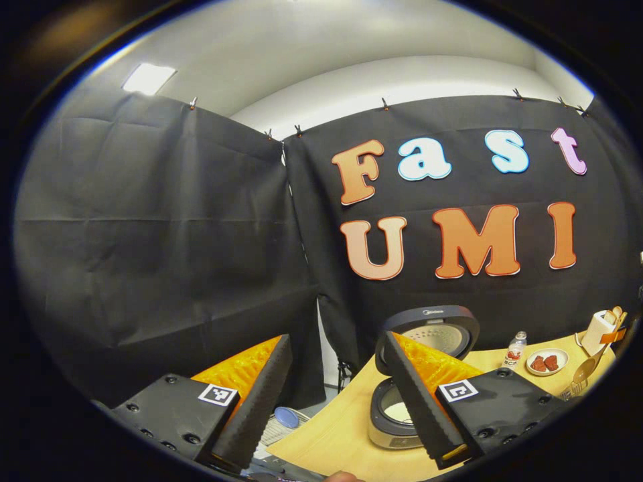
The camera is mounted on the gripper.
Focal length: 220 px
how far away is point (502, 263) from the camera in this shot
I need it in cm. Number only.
60.5

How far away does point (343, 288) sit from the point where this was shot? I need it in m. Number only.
1.157

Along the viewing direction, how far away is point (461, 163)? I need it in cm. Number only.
69.1

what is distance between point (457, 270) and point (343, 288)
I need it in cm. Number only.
63.0

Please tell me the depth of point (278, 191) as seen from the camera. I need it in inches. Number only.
44.3

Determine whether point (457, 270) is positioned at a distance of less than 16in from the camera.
No

